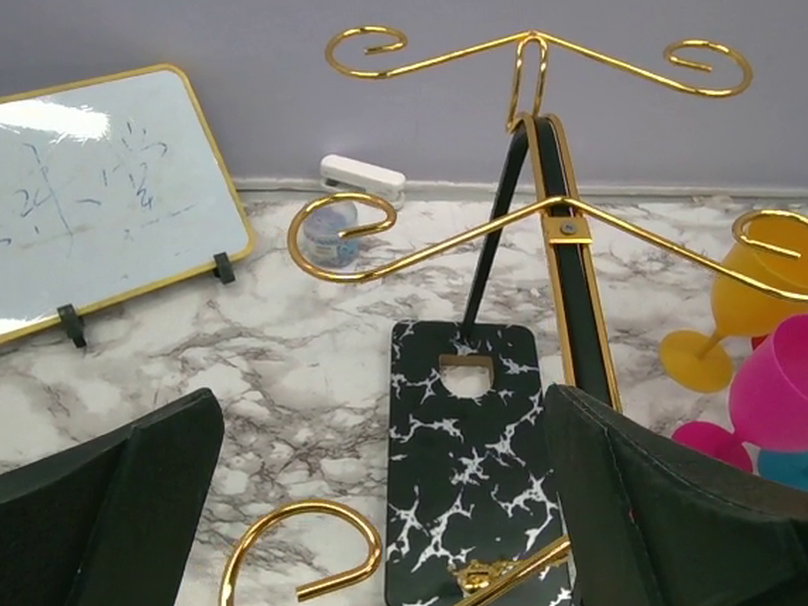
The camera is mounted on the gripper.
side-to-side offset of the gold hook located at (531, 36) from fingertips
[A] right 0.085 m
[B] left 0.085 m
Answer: [A]
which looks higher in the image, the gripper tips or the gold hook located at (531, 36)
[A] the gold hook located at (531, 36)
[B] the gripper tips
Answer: [A]
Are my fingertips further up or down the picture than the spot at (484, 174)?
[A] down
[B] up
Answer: [A]
